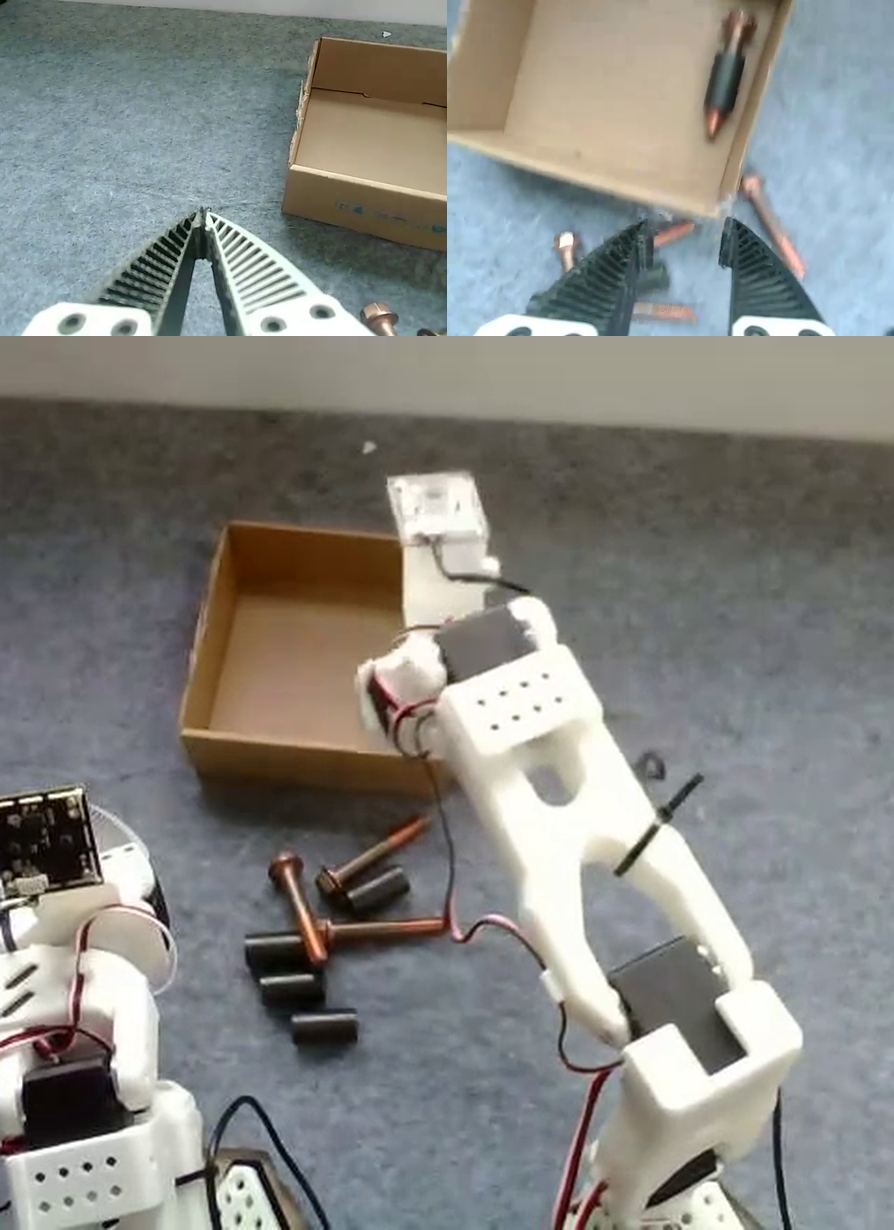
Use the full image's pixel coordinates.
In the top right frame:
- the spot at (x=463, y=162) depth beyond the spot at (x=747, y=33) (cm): 3.9
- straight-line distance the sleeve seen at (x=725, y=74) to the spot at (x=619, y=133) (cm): 7.5
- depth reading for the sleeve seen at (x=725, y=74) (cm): 17.7
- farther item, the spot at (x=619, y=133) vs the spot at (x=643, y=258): spot at (x=619, y=133)
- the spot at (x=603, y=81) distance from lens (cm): 20.0
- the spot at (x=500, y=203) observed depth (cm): 21.6
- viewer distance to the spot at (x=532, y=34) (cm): 20.2
